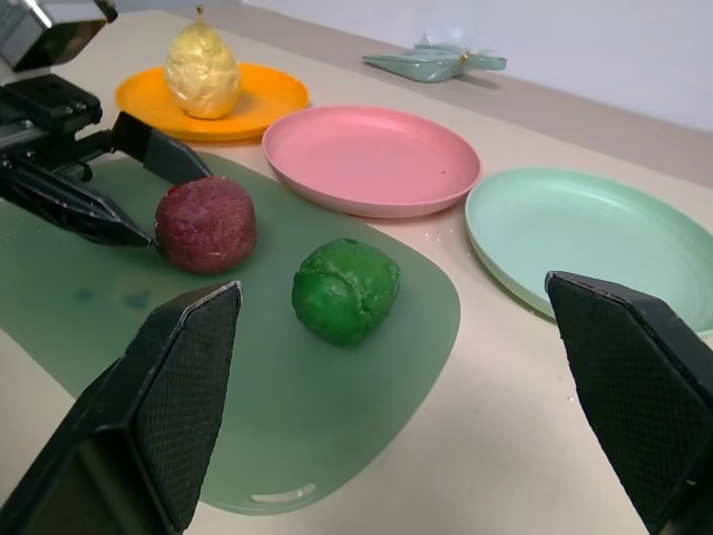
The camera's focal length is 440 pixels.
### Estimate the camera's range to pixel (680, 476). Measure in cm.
The depth is 6.1 centimeters.

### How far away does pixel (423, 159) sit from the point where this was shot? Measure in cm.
About 41.5 centimeters from the camera.

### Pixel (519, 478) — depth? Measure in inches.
Roughly 7.7 inches from the viewpoint.

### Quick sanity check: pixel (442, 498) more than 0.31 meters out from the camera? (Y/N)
N

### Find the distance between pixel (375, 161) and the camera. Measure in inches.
15.9 inches or so.

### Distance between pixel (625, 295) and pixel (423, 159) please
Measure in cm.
approx 35.6 centimeters

